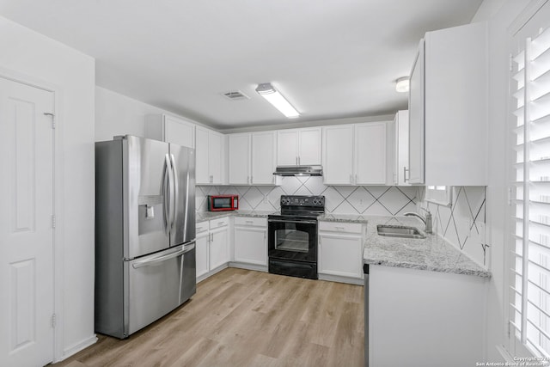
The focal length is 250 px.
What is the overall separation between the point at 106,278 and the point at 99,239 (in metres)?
0.34

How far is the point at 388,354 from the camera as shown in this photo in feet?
4.80

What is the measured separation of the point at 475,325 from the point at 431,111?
1.18 metres

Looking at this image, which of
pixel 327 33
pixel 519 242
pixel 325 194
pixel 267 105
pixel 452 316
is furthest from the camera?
pixel 325 194

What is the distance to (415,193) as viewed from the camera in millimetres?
3500

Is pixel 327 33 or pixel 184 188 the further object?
pixel 184 188

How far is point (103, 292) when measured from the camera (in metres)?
2.15

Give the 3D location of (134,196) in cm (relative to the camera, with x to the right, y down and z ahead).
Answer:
(-119, 11, 209)

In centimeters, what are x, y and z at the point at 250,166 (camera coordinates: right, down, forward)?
(-41, -28, 409)

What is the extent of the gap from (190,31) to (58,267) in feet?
6.37

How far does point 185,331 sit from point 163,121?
233 centimetres

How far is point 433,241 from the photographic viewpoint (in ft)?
6.67

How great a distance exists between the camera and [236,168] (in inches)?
164

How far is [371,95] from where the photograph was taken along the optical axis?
9.36 feet

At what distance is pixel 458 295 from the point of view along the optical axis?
4.45 feet

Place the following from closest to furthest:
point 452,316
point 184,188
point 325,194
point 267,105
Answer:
point 452,316 < point 184,188 < point 267,105 < point 325,194

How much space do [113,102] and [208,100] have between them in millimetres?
1031

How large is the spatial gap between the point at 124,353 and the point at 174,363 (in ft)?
1.47

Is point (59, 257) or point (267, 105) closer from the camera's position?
point (59, 257)

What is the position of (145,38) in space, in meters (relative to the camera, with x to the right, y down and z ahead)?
(-0.91, -1.02, 1.74)

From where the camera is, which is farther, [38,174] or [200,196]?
[200,196]

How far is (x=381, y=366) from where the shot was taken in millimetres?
1476

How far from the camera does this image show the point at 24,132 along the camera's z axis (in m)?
1.65
